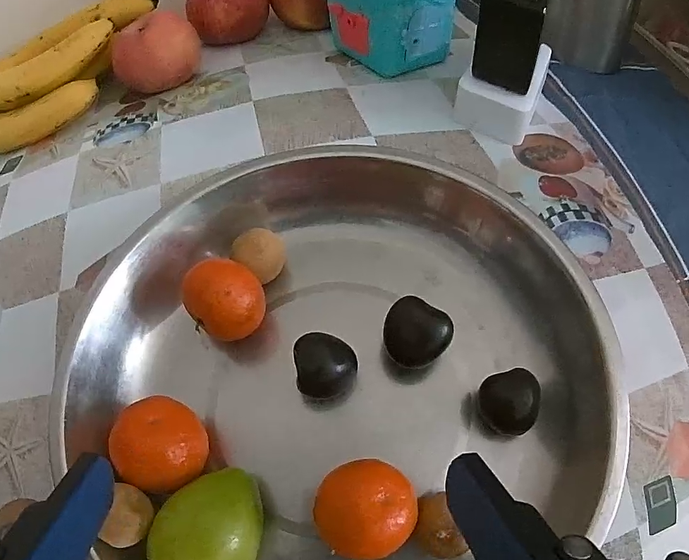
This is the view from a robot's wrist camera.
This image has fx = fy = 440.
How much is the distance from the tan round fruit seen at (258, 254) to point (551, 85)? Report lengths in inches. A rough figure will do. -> 11 in
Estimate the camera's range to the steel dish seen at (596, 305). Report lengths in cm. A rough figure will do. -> 16 cm
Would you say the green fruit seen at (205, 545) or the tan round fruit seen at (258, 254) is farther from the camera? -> the tan round fruit
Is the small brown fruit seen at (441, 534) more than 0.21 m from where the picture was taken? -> nope
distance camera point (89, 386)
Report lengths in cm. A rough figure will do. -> 15 cm
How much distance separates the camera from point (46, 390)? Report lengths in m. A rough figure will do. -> 0.18 m
